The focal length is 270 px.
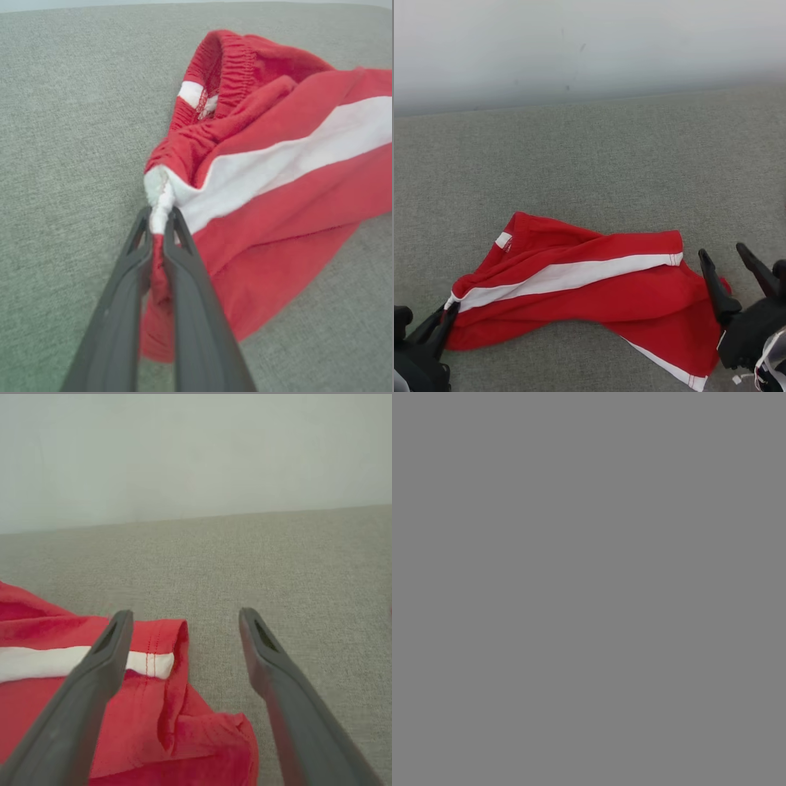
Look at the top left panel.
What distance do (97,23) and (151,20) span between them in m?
0.058

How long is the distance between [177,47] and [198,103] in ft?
0.341

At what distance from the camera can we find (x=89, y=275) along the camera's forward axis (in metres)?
0.111

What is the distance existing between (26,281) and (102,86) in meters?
0.140

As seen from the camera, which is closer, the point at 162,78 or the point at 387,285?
the point at 387,285

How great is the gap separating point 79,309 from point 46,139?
0.098m

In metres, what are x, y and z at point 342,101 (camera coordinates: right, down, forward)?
(0.082, -0.054, 0.163)

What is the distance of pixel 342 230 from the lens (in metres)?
0.157

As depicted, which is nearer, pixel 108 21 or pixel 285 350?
pixel 285 350

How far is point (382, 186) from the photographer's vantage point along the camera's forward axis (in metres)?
0.157

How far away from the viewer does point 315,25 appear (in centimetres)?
36.6

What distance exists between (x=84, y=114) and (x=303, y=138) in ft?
0.415

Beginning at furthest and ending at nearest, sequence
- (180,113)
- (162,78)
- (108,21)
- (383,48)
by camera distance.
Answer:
(383,48) → (108,21) → (162,78) → (180,113)

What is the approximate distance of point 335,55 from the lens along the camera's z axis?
304mm

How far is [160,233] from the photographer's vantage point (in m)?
0.091

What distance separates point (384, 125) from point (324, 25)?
272 mm

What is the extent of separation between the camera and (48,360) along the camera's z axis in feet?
0.300

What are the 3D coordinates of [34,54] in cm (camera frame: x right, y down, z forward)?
(-12.5, -11.1, 19.1)

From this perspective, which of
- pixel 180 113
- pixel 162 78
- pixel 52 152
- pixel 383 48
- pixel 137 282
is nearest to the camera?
pixel 137 282

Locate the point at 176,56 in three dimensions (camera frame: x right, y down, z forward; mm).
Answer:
(-17, -119, 229)

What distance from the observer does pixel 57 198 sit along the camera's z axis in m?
0.125

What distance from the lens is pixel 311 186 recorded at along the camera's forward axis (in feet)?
0.451

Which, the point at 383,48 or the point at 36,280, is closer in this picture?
the point at 36,280
